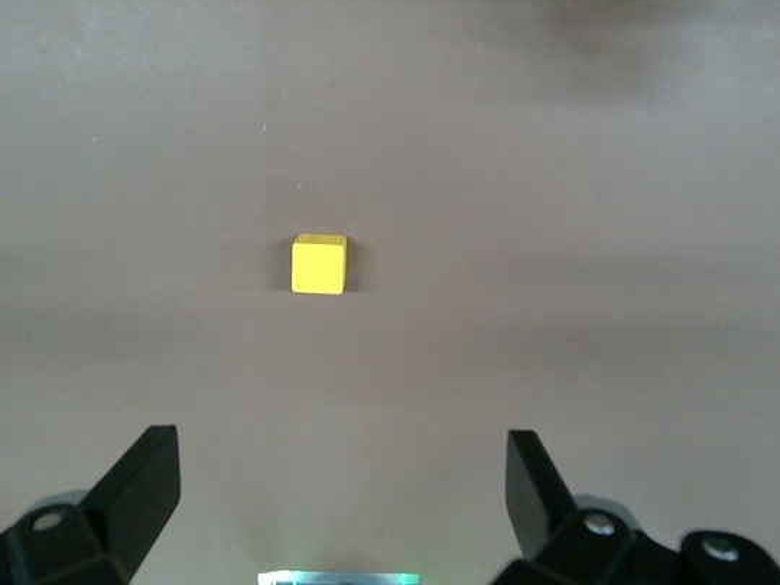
How much more must the gripper move forward for its fingers to be level with the yellow block? Round it. Reply in plain English.
37 centimetres from the fingertips.
How far sideways must you move the gripper to be aligned with the yellow block? Round it. Reply in plain English.
From here, 5 centimetres to the left.
